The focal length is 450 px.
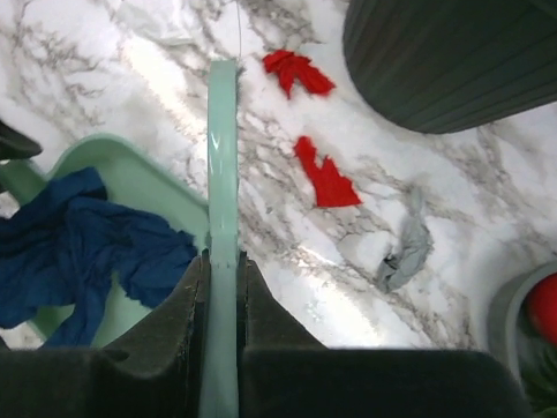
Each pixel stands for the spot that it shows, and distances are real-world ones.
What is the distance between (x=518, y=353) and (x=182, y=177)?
0.364 metres

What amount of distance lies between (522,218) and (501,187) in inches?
1.46

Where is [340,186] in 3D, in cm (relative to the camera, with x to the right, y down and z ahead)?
(5.9, -2.2, 44.2)

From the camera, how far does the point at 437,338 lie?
1.456 ft

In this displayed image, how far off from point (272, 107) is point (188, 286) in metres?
0.353

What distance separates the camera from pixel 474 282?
1.478ft

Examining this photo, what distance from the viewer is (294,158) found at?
0.442 m

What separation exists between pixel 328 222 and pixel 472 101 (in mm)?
170

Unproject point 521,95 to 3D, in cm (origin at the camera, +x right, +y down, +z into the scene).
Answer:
(15.4, -7.2, 29.6)

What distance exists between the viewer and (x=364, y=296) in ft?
1.444

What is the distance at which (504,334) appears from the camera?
391 millimetres

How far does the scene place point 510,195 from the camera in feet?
1.507

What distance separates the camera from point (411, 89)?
1.180ft

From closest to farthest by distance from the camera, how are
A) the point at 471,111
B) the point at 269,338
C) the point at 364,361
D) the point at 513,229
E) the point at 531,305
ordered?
the point at 364,361, the point at 269,338, the point at 471,111, the point at 531,305, the point at 513,229

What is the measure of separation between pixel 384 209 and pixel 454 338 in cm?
14.1

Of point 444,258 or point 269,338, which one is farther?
point 444,258

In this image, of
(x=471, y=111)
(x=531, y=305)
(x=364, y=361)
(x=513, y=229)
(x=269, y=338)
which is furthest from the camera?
(x=513, y=229)

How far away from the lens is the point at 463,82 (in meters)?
0.305

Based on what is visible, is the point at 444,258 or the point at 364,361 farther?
the point at 444,258

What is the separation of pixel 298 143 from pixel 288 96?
4.6cm

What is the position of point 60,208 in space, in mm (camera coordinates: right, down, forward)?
(-147, 0, 294)

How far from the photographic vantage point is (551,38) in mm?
217

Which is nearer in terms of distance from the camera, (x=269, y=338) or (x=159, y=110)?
(x=269, y=338)
